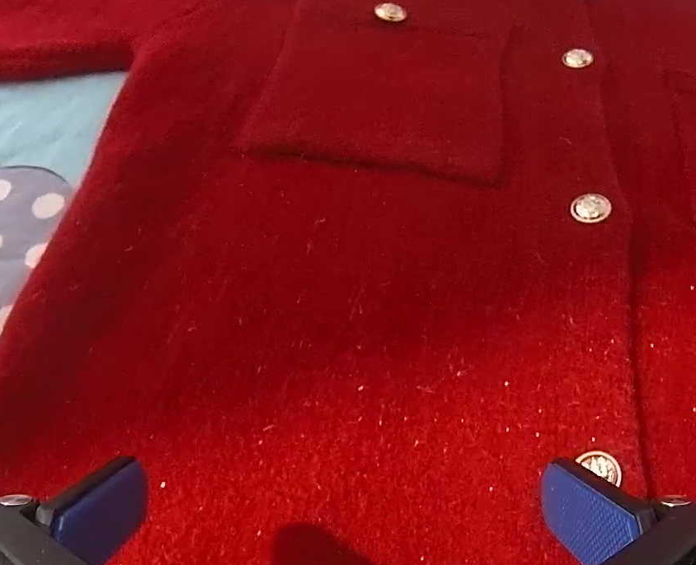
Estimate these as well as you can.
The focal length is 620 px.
Quick sanity check: point (x=214, y=554) more than 5 inches out from the camera? (yes/no)
=> yes
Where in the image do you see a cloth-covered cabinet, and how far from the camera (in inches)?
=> no cloth-covered cabinet in view
Need depth of the small red cardigan at (x=382, y=232) from the camera. Use inches. Leave out the unit.
=> 9
From where this photo was taken, how far away is point (x=297, y=113), in inches? Leave out the unit.
=> 10
